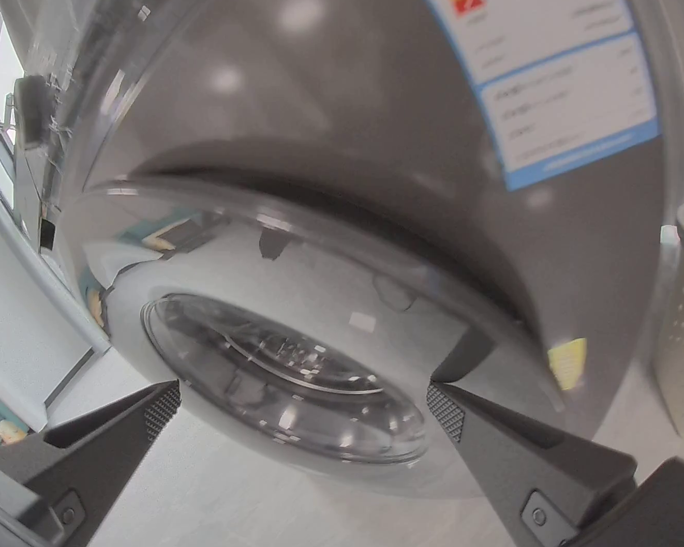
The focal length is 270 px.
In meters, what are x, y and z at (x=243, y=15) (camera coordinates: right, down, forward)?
(-0.028, -0.083, 0.059)

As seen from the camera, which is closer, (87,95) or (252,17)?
(252,17)

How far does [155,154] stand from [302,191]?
0.253ft

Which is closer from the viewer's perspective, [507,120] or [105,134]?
[507,120]

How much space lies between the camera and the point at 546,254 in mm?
91

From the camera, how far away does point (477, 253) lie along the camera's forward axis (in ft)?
0.325

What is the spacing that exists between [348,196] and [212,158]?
6.0 cm

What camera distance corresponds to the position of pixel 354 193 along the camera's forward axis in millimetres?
96

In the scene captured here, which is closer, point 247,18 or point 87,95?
point 247,18

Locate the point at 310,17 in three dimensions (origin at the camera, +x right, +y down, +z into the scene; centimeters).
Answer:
(-0.6, -7.5, 5.9)

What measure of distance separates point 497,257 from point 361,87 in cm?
7.8

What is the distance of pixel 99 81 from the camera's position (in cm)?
7.5

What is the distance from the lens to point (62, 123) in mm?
90

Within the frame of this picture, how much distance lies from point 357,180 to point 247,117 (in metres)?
0.047

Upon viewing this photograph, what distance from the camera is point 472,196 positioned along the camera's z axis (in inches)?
3.39

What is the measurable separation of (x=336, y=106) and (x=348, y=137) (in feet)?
0.036

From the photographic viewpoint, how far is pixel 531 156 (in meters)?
0.072

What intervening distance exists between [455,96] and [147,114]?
12.3cm

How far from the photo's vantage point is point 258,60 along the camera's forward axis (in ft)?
0.228

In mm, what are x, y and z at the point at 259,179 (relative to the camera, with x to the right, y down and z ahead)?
(-33, -38, 101)

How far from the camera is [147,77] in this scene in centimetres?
7.5
